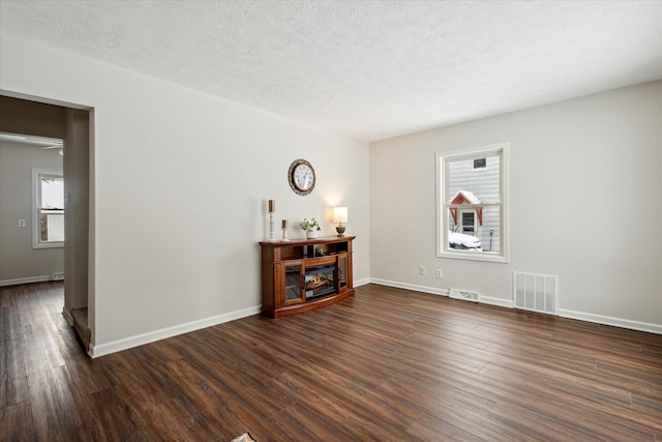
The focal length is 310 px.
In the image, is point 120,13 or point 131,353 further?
point 131,353

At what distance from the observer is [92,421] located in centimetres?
188

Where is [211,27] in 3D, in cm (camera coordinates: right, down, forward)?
(-88, -143, 228)

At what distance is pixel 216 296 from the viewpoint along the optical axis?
3602 millimetres

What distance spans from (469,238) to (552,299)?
4.22 feet

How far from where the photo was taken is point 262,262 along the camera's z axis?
4035 millimetres

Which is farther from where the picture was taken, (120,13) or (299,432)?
(120,13)

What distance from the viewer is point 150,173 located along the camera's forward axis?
3086 mm

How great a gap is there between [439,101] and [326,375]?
327 centimetres

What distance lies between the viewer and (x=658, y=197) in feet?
10.5

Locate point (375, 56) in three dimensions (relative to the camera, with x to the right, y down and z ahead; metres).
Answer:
(0.39, -1.44, 2.70)

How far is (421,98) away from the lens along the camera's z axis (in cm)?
366

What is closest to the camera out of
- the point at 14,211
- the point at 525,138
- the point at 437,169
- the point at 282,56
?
the point at 282,56

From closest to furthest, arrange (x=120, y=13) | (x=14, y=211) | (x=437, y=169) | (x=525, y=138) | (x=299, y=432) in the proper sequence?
(x=299, y=432) → (x=120, y=13) → (x=525, y=138) → (x=437, y=169) → (x=14, y=211)

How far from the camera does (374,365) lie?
254 cm

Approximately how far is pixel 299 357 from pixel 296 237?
2063 mm

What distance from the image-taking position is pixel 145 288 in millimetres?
3049

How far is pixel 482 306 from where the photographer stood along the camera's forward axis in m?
4.21

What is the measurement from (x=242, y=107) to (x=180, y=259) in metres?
1.97

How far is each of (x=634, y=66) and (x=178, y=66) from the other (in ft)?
14.1

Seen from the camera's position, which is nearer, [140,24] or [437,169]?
[140,24]

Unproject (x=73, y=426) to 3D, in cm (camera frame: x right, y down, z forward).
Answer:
(-153, 122, 183)

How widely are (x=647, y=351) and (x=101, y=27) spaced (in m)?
5.26
